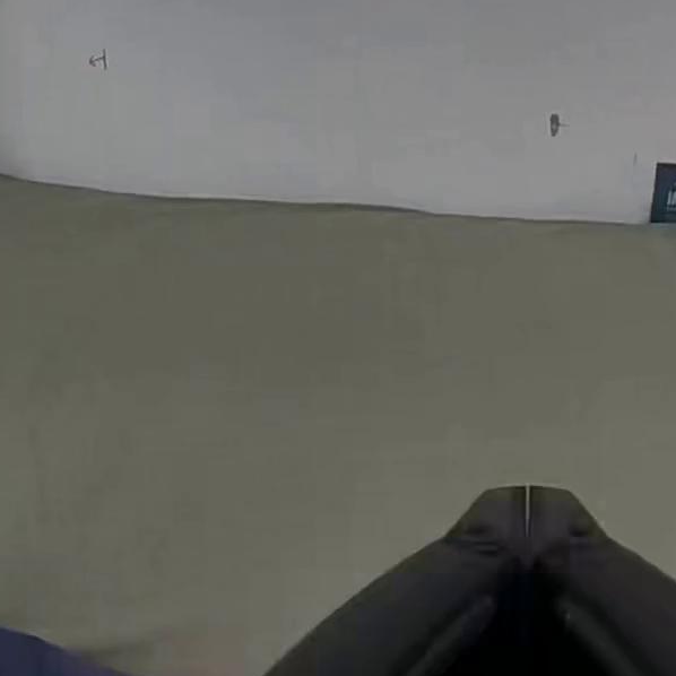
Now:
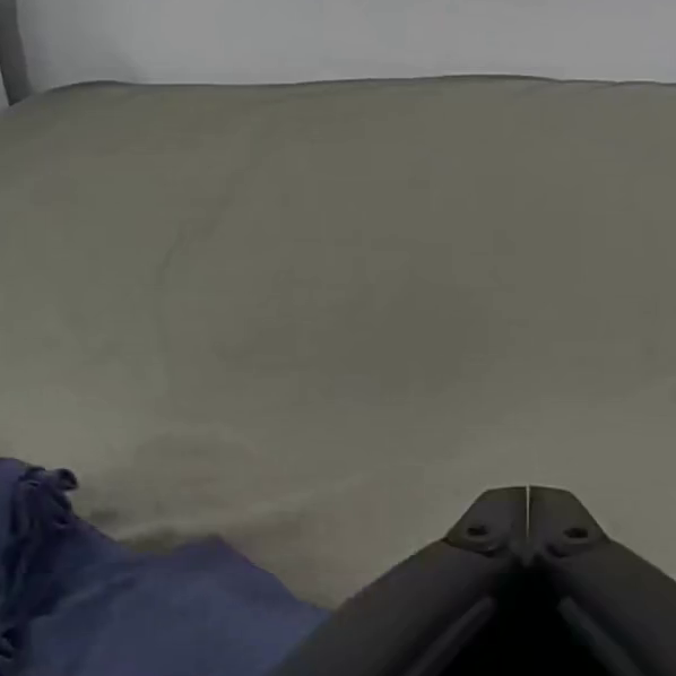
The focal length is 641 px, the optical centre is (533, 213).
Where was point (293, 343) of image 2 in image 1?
[157, 466]
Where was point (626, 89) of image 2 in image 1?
[492, 225]
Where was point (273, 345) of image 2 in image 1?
[138, 467]
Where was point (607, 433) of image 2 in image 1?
hidden
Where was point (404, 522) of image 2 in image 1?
[258, 642]
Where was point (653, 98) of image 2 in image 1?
[517, 236]
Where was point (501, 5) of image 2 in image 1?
[377, 136]
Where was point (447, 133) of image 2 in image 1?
[315, 264]
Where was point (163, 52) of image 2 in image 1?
[48, 149]
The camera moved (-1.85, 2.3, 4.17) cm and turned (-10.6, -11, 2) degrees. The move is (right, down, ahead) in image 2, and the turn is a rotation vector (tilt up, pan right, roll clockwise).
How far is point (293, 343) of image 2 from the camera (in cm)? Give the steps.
Match in image 1: (157, 466)
Lens distortion: too large to triangulate
Depth ≈ 47.3 cm
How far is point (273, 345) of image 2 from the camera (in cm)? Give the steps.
Match in image 1: (138, 467)
Lens distortion: too large to triangulate
Depth ≈ 47.0 cm
